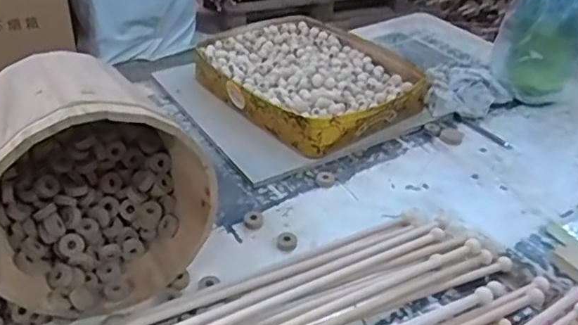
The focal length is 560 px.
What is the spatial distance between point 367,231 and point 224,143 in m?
0.272

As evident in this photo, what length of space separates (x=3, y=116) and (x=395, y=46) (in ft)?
2.774

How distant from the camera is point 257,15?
8.976ft

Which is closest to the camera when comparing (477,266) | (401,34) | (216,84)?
(477,266)

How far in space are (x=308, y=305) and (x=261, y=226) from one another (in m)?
0.140

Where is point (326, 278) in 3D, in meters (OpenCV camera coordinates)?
(0.043, 0.133, 0.644)

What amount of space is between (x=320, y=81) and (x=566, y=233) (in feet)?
1.413

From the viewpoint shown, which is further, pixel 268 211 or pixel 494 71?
pixel 494 71

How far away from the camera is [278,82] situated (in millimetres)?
941

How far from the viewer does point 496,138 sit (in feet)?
2.955

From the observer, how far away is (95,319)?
590 millimetres

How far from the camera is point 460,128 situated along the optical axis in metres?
0.916

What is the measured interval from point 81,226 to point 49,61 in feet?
0.611

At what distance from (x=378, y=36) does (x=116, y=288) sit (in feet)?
2.653

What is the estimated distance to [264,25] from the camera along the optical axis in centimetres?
110.0

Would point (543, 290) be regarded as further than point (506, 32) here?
No

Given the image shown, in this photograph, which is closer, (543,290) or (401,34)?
(543,290)

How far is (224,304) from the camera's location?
23.68 inches

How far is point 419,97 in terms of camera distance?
921 mm

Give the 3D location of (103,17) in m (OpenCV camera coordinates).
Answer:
(-0.733, -0.569, 2.201)

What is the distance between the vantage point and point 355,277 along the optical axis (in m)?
0.647

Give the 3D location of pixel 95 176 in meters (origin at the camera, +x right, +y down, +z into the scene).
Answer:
(-0.225, 0.016, 0.652)

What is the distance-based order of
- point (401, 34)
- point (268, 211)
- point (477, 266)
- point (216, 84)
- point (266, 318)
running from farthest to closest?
point (401, 34) → point (216, 84) → point (268, 211) → point (477, 266) → point (266, 318)
